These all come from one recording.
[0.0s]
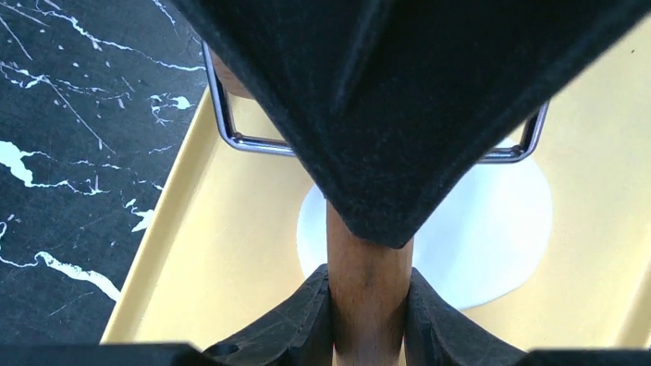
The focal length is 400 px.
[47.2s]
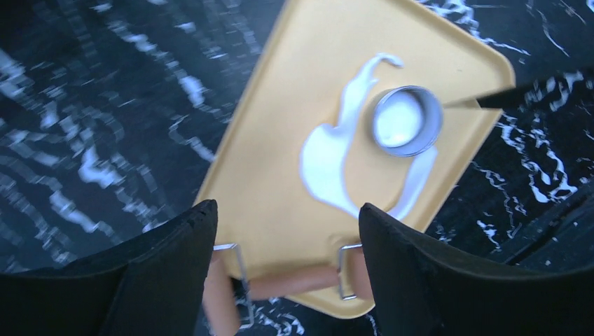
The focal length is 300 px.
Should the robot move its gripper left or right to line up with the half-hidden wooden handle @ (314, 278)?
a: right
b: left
a
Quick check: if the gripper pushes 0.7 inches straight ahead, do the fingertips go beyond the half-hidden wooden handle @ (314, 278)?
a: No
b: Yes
a
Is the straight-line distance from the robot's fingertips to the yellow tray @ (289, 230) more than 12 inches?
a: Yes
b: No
b
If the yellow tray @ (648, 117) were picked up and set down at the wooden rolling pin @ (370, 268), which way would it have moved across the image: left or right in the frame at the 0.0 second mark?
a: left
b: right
a
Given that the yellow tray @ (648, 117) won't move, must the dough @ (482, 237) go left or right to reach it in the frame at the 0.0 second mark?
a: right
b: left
a
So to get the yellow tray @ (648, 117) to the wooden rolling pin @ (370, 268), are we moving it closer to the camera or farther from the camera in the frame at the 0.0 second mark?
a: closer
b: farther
a
